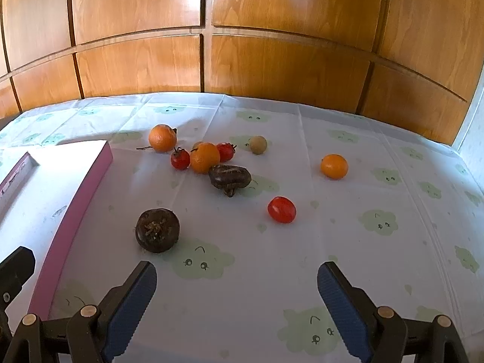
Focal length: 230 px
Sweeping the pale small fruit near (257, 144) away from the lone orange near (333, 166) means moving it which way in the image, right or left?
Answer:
Left.
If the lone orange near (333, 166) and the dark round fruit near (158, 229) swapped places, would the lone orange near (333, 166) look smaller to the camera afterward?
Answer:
No.
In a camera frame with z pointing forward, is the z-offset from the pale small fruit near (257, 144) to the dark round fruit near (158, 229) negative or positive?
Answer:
Negative.
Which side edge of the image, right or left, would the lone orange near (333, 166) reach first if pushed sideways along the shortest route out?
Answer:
Right.
